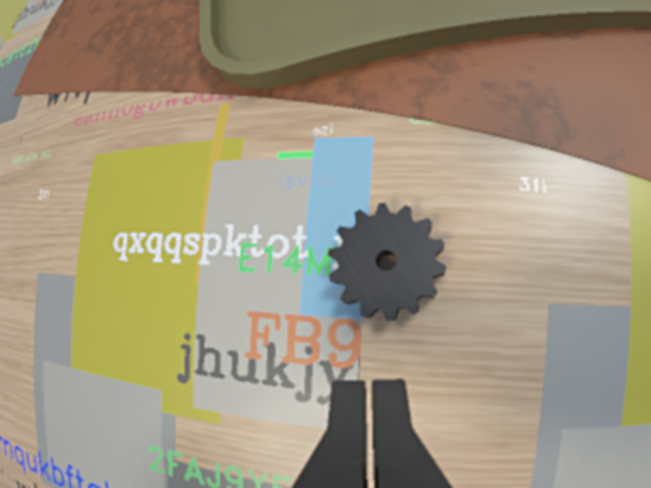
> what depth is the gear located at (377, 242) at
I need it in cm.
~14 centimeters
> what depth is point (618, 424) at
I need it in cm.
~12 centimeters
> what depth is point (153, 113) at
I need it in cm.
~20 centimeters
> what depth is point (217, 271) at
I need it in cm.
~17 centimeters
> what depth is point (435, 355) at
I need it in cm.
~14 centimeters
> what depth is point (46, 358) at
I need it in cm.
~19 centimeters
